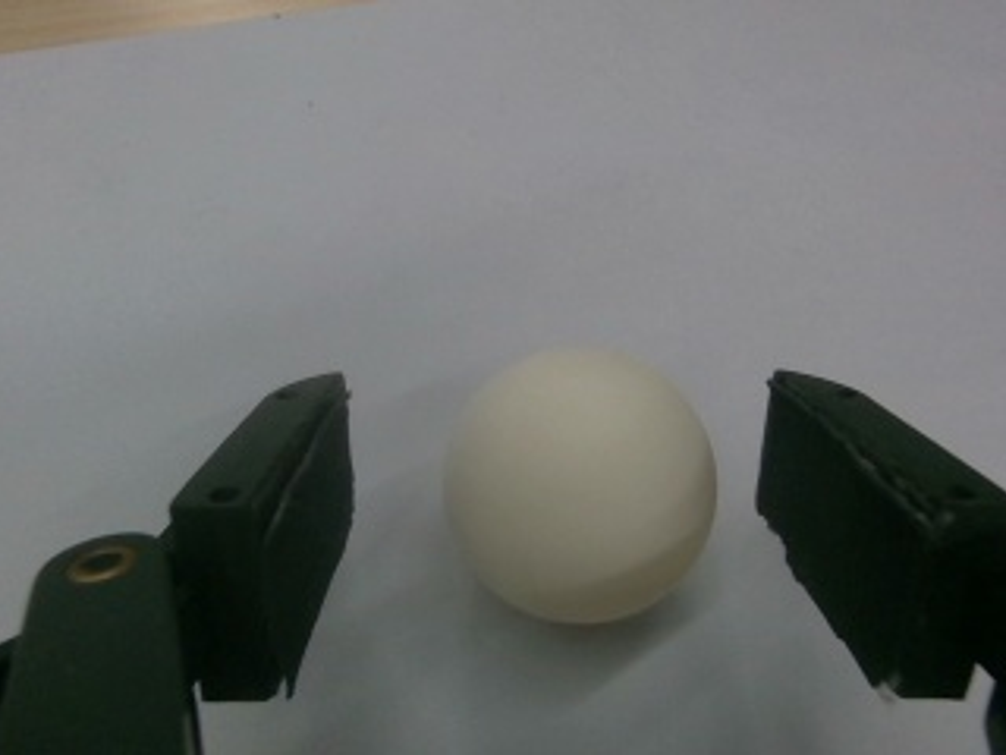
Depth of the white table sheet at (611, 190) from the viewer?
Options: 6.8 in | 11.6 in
6.8 in
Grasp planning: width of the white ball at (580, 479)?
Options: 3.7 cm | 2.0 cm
3.7 cm
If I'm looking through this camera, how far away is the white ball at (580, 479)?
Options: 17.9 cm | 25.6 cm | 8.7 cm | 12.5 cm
8.7 cm
